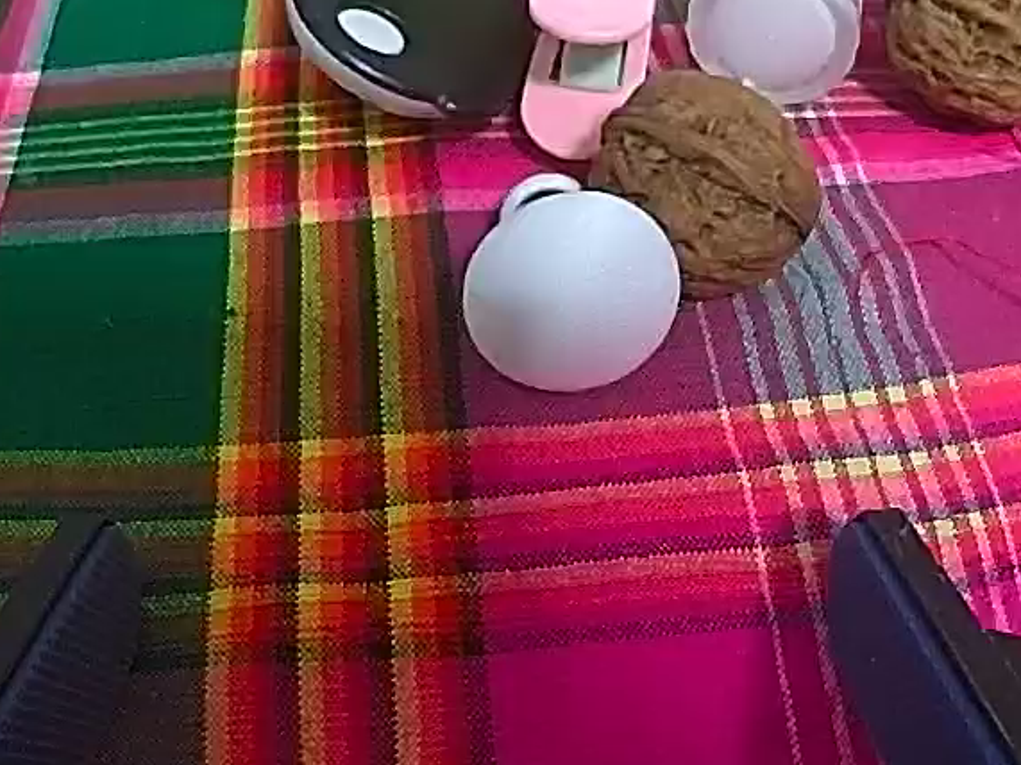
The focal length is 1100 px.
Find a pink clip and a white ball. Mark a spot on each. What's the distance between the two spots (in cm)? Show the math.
Pink clip: pixel (594, 31), depth: about 14.7 cm
White ball: pixel (571, 290), depth: about 12.3 cm
Difference in the image plane: about 3.4 cm
Depth difference = 14.7 - 12.3 = 2.4 cm
Straight-line distance = sqrt(difference in the image plane^2 + depth difference^2) = sqrt(3.4^2 + 2.4^2) = 4.2 cm
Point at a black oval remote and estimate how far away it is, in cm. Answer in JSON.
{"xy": [392, 13], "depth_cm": 15.5}
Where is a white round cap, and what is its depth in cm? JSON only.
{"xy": [776, 4], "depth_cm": 15.8}
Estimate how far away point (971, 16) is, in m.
0.155
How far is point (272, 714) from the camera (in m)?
0.109
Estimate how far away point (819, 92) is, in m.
0.168
